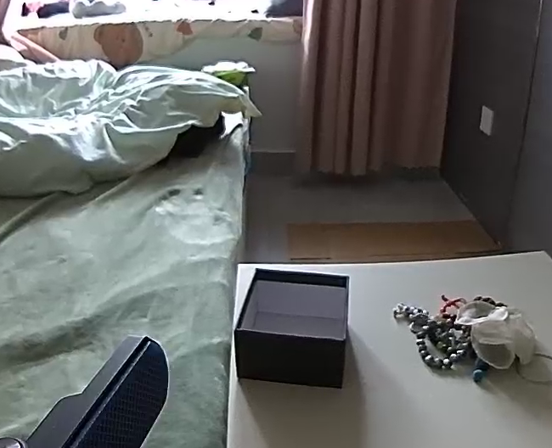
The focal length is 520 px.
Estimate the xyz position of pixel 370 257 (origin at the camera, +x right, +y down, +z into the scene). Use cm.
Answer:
(29.0, 10.5, 159.5)

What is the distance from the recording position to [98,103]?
1292 mm

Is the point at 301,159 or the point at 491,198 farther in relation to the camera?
the point at 301,159

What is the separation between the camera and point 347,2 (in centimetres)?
178.7

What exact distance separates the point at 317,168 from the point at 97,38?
1.059m

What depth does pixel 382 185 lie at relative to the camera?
2124 mm

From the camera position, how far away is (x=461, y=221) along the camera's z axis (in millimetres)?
1796

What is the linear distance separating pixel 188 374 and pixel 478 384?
28.7 cm

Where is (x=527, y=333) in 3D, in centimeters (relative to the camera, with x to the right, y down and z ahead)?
(25.2, 11.7, 48.2)

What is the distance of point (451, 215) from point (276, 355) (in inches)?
59.81

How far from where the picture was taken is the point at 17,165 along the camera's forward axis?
88.0cm

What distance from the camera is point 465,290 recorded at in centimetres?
62.6

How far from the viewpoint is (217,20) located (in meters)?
1.952

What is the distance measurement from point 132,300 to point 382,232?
1244 millimetres

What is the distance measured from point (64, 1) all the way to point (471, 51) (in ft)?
6.310

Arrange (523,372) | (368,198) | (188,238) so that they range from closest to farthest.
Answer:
(523,372) → (188,238) → (368,198)

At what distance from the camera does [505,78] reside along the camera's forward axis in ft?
4.942

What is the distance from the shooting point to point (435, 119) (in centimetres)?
202.3

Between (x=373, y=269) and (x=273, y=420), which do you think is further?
(x=373, y=269)

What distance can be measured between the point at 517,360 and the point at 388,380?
0.144 metres

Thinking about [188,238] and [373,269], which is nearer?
[373,269]

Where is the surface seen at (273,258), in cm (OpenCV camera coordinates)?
(-1.0, 10.5, 160.4)

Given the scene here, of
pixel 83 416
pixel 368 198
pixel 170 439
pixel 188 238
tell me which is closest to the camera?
pixel 83 416
